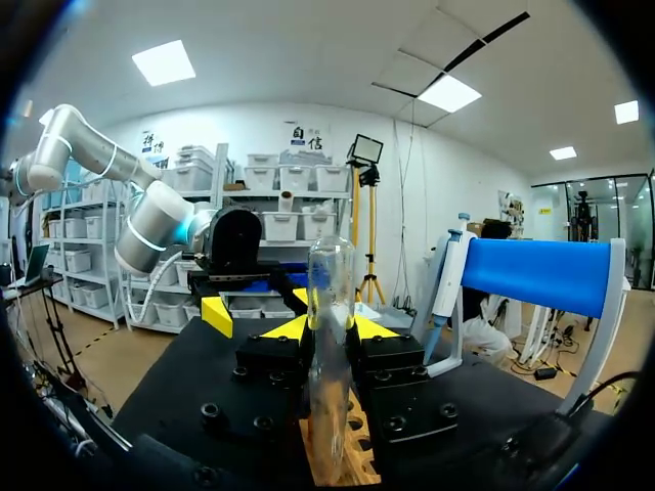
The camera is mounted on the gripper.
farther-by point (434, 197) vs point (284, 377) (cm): 269
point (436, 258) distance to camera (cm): 31
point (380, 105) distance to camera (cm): 232
